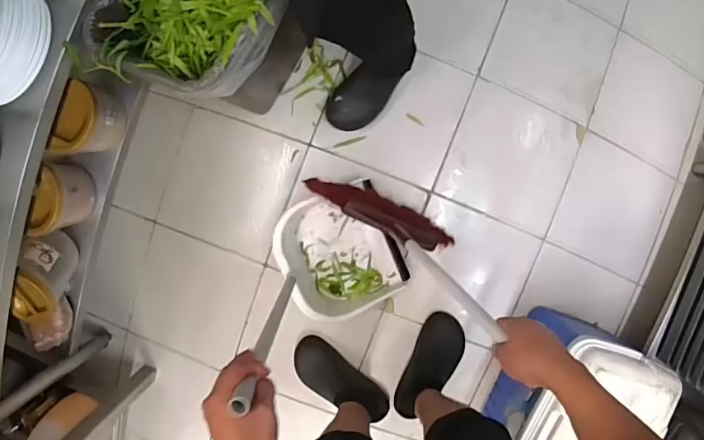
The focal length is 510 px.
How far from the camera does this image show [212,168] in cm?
123.1

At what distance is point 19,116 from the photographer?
68.0 cm

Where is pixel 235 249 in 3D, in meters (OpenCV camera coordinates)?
(-0.285, 0.068, 1.235)

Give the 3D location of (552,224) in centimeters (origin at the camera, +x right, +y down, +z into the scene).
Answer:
(50.3, 0.4, 121.5)

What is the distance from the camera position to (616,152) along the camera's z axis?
1.198m

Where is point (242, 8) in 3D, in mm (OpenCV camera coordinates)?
(-156, -305, 676)

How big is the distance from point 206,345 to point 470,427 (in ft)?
2.430

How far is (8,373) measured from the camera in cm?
91.5

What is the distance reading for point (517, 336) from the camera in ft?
1.887

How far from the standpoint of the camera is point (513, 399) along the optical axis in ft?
3.572

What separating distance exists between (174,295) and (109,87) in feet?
1.939

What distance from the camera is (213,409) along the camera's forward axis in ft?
1.598

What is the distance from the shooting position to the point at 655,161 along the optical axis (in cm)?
119.1

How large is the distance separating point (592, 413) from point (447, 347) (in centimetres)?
78.8

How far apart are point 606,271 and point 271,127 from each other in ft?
3.027

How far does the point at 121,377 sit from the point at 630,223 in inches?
57.05

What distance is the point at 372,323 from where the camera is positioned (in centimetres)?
122.4

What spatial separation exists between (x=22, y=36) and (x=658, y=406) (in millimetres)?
1280
